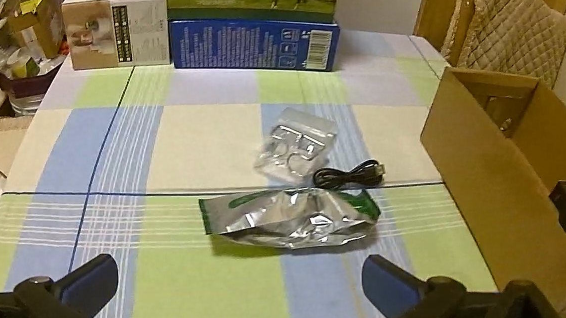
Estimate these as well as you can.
Pushed sideways the long way to the frame's border, which border does the cardboard box at [500, 176] hit, right or left?
(a) right
(b) left
Answer: b
Could the gripper sweep through the whole left half of the photo and hit the white box at [116, 18]?
(a) yes
(b) no
Answer: a
If the cardboard box at [500, 176] were pushed sideways toward the image's middle, would it go right or left?
(a) right
(b) left
Answer: b
